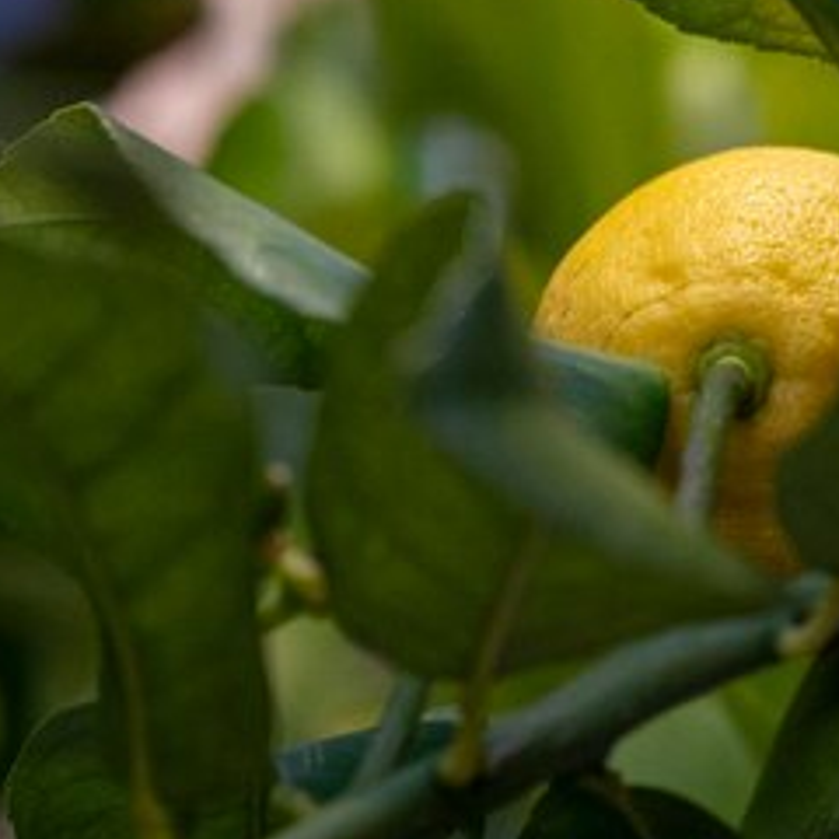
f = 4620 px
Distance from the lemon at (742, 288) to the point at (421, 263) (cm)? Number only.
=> 10.8
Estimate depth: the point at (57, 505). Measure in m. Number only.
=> 0.625
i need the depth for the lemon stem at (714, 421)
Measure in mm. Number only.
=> 684
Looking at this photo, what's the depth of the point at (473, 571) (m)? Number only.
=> 0.608
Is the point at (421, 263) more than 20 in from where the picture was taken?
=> yes
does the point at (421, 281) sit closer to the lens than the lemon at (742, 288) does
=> yes
